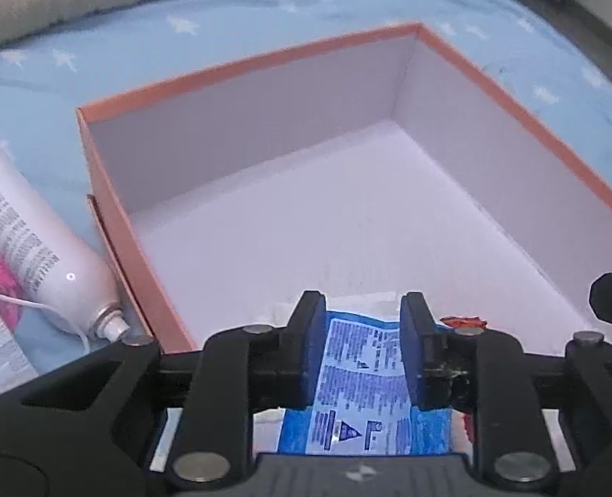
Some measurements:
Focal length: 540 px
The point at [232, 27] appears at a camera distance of 56.9 centimeters.
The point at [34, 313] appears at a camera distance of 35.3 centimeters.
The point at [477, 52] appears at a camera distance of 63.6 centimeters.
